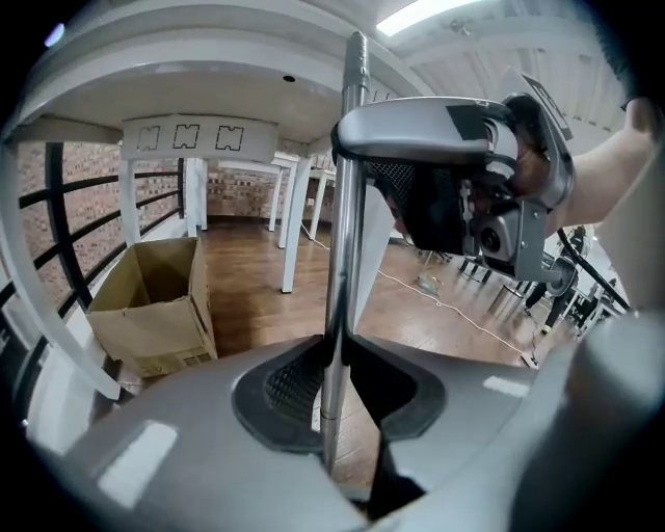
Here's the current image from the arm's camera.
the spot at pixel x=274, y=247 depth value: 50.1 inches
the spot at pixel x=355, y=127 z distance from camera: 2.6 inches
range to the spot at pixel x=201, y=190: 43.4 inches
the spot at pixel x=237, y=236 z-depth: 51.1 inches
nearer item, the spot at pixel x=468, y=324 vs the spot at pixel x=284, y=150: the spot at pixel x=284, y=150
